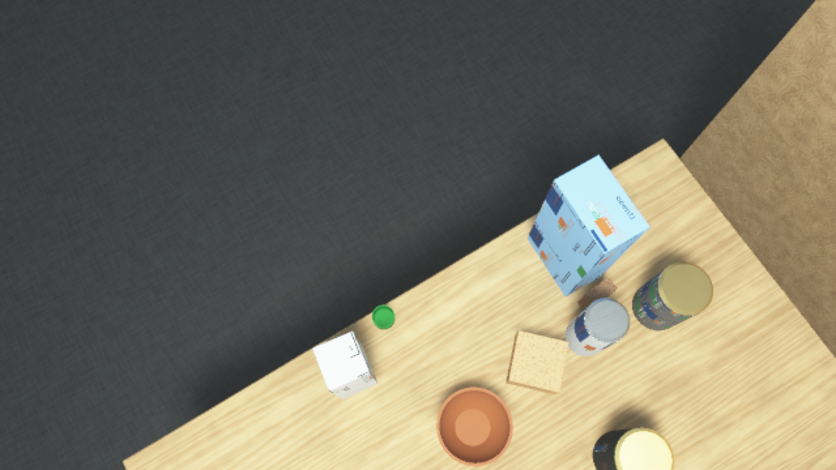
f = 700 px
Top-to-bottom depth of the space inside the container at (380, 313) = 0.017 m
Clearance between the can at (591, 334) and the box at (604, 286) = 0.006 m
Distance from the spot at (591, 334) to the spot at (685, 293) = 0.128 m
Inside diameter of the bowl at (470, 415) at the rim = 0.087 m
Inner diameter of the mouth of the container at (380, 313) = 0.029 m
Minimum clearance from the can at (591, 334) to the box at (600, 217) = 0.032 m
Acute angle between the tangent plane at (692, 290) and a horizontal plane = 0 deg
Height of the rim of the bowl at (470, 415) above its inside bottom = 0.042 m
